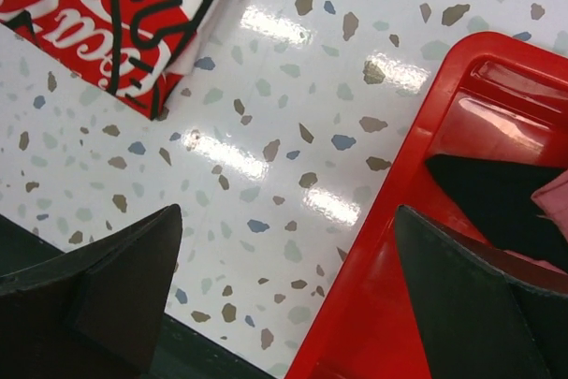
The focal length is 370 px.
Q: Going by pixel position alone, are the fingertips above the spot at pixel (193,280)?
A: yes
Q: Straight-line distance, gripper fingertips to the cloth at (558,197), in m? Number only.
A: 0.191
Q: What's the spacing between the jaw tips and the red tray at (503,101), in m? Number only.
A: 0.190
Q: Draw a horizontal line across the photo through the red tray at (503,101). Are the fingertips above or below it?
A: below
